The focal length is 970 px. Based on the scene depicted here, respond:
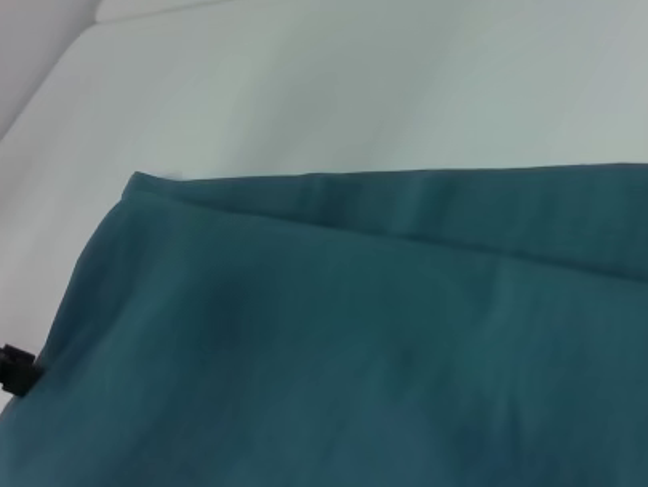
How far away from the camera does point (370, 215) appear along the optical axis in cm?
45.2

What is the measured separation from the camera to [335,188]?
0.48 metres

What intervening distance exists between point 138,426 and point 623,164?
25.4 centimetres

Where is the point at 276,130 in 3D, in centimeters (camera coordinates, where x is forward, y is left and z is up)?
(55.9, 2.8, 6.5)

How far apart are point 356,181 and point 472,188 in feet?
0.26

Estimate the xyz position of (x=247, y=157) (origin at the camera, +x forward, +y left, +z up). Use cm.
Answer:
(56.4, 4.5, 5.0)

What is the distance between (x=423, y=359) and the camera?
373mm

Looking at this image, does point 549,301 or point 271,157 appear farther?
point 271,157

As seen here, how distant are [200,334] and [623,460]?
0.24 m

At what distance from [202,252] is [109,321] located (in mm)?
66

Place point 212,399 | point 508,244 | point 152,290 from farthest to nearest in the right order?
point 152,290 → point 212,399 → point 508,244

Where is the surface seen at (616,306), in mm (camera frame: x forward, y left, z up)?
(327, -99, -21)

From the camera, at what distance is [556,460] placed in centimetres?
31.1

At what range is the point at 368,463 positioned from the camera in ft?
1.19

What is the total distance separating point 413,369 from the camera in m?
0.37

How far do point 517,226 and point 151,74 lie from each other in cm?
42.1

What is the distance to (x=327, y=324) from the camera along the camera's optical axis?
0.42 m

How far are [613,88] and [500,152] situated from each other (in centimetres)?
5.5

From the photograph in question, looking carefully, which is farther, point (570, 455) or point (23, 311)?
point (23, 311)

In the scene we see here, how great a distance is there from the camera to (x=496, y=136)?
42.6 centimetres

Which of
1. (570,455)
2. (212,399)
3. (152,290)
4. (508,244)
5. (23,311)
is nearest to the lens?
(570,455)

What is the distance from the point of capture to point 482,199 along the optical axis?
407 millimetres

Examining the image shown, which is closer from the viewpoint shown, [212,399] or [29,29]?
[212,399]
